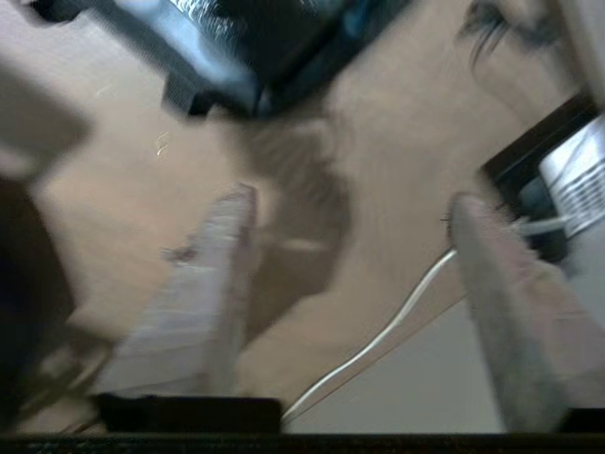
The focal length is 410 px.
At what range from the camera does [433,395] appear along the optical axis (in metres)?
0.691

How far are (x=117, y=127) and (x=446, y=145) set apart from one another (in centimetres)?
43.2

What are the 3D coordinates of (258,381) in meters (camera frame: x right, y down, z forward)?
(-0.085, 0.294, 0.773)

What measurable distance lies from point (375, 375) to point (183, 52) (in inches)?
27.16

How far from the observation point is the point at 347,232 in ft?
2.044

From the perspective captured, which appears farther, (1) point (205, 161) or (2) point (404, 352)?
(2) point (404, 352)

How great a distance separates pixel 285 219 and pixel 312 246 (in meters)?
0.068

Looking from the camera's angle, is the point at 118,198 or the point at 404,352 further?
the point at 404,352

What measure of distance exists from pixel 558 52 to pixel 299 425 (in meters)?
0.807

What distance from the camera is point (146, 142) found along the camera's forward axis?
48.4 centimetres

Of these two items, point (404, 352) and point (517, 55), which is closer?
point (517, 55)

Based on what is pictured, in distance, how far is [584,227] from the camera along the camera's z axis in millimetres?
659

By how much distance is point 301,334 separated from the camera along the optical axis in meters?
0.727

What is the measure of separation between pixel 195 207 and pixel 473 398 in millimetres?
528

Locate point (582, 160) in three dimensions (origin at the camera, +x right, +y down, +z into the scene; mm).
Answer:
(403, -96, 564)

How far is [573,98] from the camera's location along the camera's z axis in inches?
21.92

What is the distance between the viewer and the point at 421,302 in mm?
745

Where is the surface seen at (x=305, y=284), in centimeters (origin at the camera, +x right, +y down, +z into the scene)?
(0.4, 9.4, 66.4)

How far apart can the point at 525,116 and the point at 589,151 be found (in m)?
0.101

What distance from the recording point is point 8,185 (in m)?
0.475

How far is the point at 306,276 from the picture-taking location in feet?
2.146
